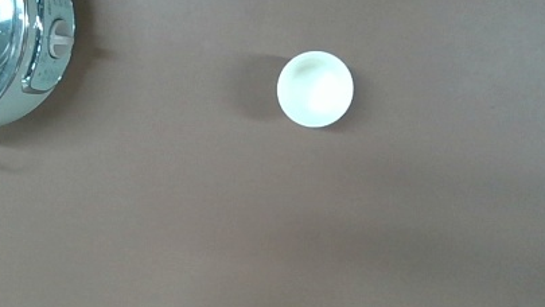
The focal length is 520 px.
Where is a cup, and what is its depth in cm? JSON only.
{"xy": [314, 82], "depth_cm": 55.4}
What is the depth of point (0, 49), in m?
0.57
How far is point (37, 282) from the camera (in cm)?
67.0
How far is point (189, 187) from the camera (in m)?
0.64
